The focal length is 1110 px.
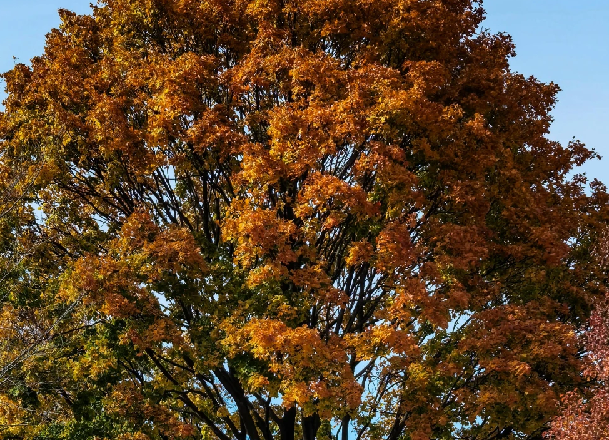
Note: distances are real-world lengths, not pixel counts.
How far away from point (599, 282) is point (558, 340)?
2811 mm

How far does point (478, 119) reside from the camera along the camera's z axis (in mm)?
21494

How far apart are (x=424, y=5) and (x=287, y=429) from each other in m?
9.29

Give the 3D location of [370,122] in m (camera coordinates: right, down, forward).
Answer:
(1.18, -1.76, 20.57)

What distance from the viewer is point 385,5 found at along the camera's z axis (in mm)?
22564

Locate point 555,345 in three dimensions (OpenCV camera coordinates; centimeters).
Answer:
(454, 230, 2050)

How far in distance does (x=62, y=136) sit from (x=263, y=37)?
4527 mm

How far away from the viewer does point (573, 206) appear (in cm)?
2396

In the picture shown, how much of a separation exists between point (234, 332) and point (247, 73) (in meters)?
5.14

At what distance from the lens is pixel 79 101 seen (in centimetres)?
2286

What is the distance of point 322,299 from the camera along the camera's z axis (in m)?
20.7

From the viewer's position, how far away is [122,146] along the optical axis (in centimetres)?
2216

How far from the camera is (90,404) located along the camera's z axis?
22555mm

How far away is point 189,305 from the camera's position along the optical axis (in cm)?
2228

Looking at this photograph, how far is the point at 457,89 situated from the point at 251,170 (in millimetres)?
5034

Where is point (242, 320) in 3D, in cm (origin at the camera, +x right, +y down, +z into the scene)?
(-117, 191, 2094)

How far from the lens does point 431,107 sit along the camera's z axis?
67.6 ft

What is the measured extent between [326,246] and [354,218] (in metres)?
1.04
